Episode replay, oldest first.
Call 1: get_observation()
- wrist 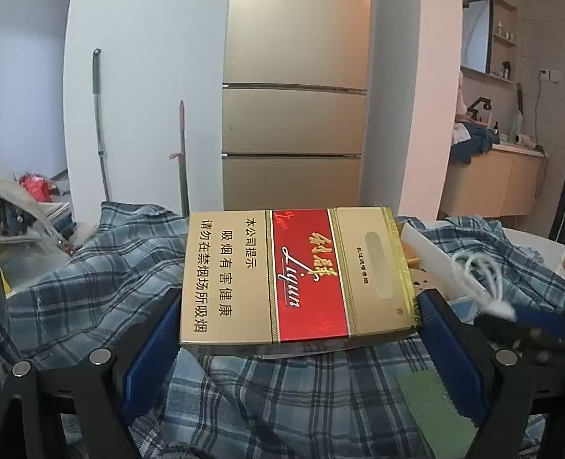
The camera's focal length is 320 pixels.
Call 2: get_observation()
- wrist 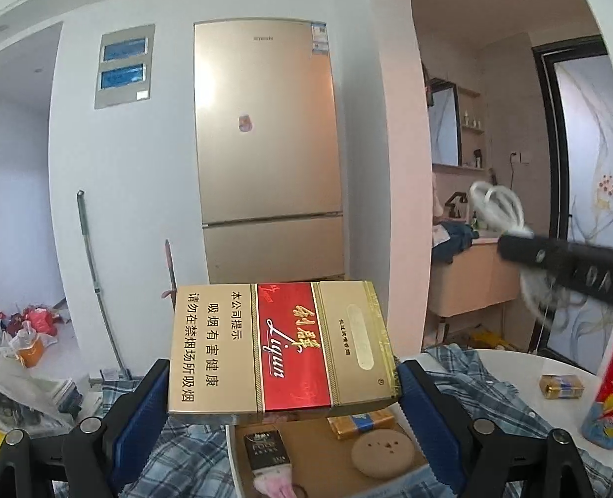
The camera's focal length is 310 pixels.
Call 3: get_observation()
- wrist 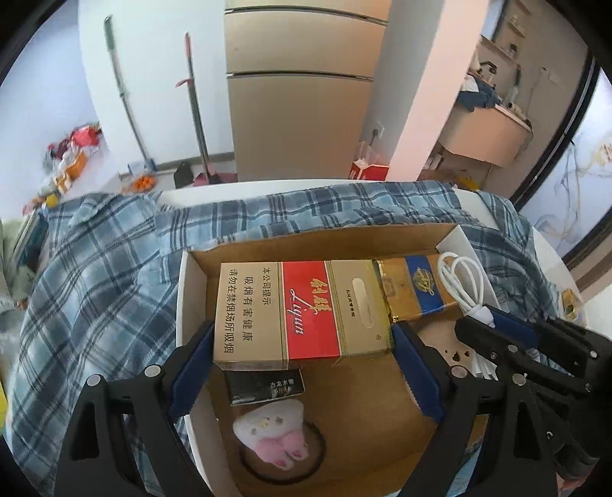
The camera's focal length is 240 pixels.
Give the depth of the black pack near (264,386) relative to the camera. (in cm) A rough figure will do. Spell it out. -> thirteen centimetres
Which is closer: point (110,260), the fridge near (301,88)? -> point (110,260)
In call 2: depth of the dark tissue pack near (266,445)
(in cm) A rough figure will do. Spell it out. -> thirty-two centimetres
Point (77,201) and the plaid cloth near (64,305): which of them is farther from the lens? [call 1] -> point (77,201)
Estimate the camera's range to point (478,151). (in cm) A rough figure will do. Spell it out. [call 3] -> one hundred seven centimetres
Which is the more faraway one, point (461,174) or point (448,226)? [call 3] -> point (461,174)
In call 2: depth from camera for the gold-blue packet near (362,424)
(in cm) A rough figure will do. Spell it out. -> thirty-seven centimetres
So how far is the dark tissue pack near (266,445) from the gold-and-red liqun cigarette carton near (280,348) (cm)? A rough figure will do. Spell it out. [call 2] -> thirty centimetres
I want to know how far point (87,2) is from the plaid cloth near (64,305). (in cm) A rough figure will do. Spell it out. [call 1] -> one hundred seventy-six centimetres
